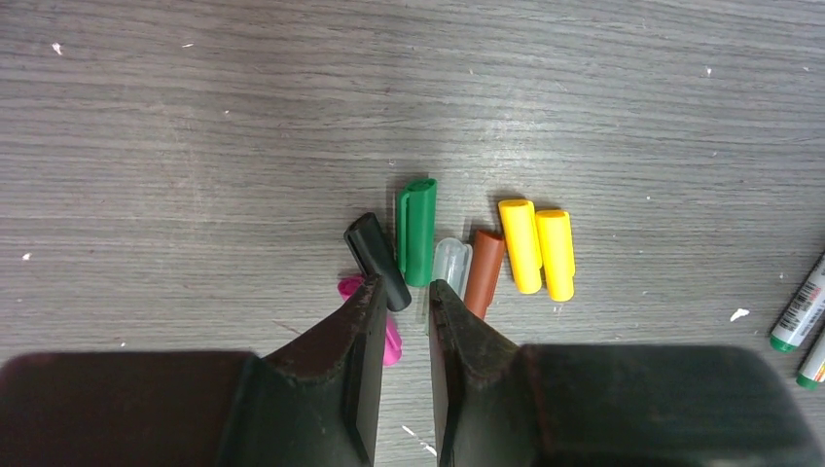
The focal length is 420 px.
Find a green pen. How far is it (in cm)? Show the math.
Location: (416, 197)
Endpoints: (411, 285), (417, 180)
Size in pixels = sqrt((417 - 411)**2 + (285 - 180)**2) = 105 px
Real size ~ 4.1 cm
Distance = focal length * real size / size in pixels = 420 * 4.1 / 105 = 16.4 cm
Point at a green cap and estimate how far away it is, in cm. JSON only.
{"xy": [780, 345], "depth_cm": 22.0}
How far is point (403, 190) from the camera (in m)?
0.153
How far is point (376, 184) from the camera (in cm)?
15.7
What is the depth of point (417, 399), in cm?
20.2
